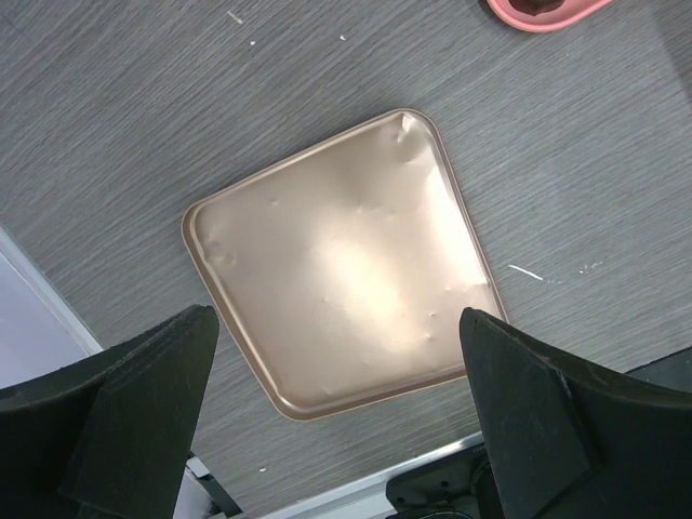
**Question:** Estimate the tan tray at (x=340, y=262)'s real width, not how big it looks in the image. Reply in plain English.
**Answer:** I'd say 18.9 cm.

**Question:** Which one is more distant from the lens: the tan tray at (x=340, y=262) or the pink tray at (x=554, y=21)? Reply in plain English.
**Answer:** The tan tray, I'd say.

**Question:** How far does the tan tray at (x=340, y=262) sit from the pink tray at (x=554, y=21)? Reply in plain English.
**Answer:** They're about 18.7 cm apart.

